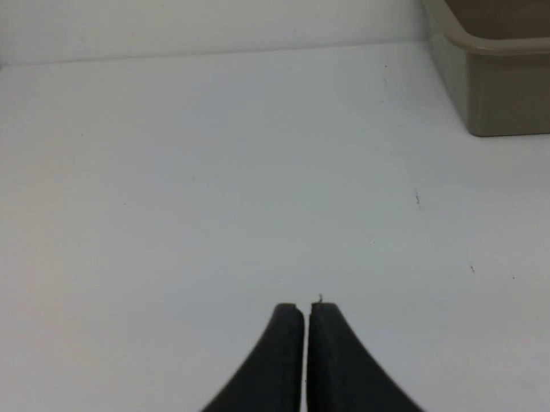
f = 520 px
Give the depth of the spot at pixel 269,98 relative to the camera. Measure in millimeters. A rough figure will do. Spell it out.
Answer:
four hundred eighty-seven millimetres
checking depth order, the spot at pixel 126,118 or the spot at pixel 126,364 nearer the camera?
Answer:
the spot at pixel 126,364
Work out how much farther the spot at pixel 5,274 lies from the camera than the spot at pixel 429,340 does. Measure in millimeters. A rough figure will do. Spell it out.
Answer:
sixty-five millimetres
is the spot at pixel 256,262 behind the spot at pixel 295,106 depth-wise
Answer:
no
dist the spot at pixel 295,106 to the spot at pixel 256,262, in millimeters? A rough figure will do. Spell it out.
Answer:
one hundred ninety-five millimetres
